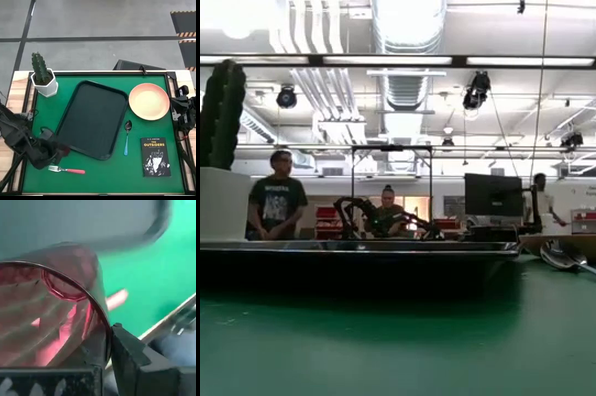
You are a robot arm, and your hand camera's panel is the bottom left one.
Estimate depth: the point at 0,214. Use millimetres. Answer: ~261 millimetres
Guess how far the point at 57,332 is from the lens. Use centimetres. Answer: ~15.0 centimetres
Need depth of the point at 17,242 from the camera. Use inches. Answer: ~10.9 inches
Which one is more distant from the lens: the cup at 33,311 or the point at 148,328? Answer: the point at 148,328
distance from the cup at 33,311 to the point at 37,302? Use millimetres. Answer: ~9 millimetres
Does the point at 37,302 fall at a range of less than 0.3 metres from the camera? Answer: yes
